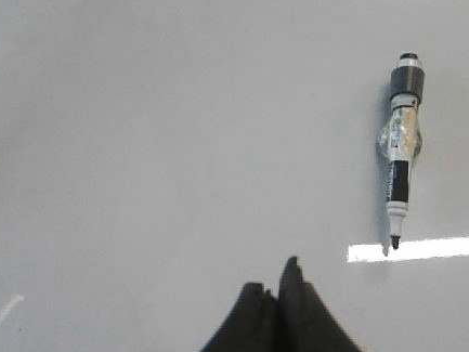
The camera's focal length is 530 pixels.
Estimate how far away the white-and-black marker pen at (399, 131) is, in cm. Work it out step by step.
Actual size ~ 13.2 cm
Endpoints: (394, 248), (404, 54)
Apparent size = sqrt((404 - 394)**2 + (248 - 54)**2) = 194 px
Depth = focal length * actual size / apparent size = 530 * 13.2 / 194 = 36.1 cm
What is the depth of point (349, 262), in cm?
36.7
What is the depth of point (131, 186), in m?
0.390
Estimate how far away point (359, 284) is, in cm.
36.4
